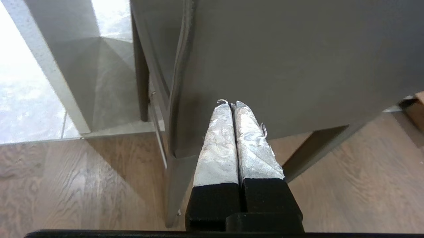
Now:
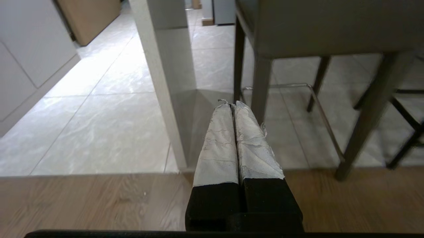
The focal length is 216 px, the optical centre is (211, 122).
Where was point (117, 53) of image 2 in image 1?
out of view
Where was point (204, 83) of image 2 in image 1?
[110, 29]
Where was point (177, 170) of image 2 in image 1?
[78, 136]
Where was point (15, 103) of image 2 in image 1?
out of view
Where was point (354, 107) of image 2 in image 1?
hidden
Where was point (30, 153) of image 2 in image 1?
out of view
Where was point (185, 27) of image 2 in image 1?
out of view
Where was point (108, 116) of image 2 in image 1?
out of view
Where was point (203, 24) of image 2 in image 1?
out of view
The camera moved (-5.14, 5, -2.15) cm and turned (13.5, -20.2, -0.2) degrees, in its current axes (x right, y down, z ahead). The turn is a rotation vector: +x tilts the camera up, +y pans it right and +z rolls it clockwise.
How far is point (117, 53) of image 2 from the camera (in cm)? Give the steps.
Same point in image 1: out of view, so can't triangulate
Depth by eye ≈ 185.7 cm
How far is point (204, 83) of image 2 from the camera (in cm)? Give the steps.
Same point in image 1: (110, 29)
Lens distortion: small
Without the rotation = (110, 29) rotated by (-13.5, 20.2, 0.2) degrees = (197, 90)
Parallax in x = 197 - 204 = -7 px, too small to triangulate
Depth by eye ≈ 142.0 cm
